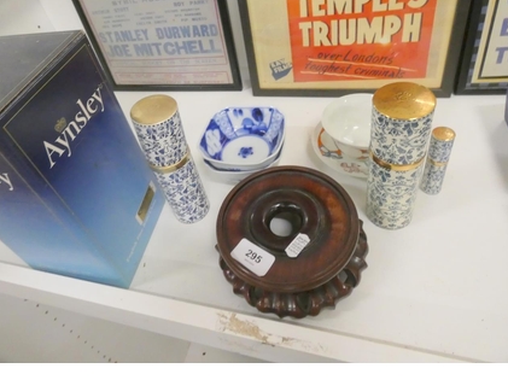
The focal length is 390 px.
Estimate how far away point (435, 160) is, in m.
0.49
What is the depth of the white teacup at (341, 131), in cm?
59.5
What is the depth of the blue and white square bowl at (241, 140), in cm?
63.5
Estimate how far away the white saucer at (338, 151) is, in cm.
56.5
